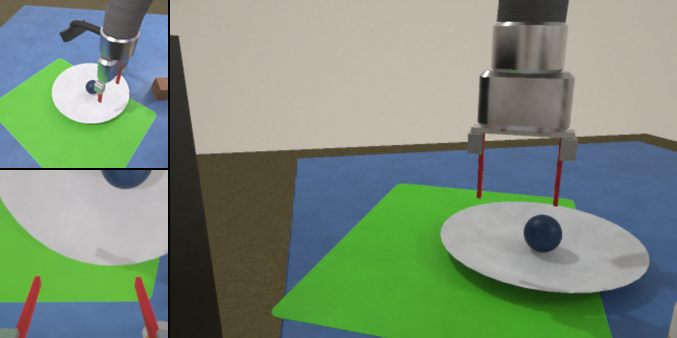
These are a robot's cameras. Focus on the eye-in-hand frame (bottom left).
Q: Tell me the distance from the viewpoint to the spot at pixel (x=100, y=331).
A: 33.7 centimetres
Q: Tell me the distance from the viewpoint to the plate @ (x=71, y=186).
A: 20.1 centimetres
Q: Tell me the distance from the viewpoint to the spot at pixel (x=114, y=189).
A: 20.2 centimetres
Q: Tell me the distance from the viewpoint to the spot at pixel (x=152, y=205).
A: 21.1 centimetres
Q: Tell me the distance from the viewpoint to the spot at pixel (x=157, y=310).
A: 30.6 centimetres
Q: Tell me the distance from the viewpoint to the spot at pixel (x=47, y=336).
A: 34.5 centimetres
